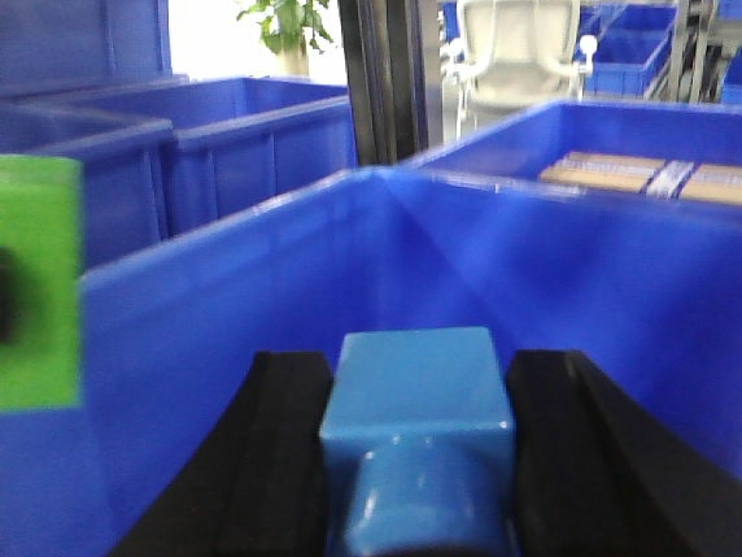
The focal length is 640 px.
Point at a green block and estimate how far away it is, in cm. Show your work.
Position in the image: (39, 187)
Opposite edges: (40, 157), (40, 407)
Apparent size = 407 - 157 = 250 px
Physical size ~ 7.0 cm
Depth = focal length * physical size / apparent size = 640 * 7.0 / 250 = 17.9 cm
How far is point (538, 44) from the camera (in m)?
2.151
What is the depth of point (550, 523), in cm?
7.6
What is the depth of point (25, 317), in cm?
16.9
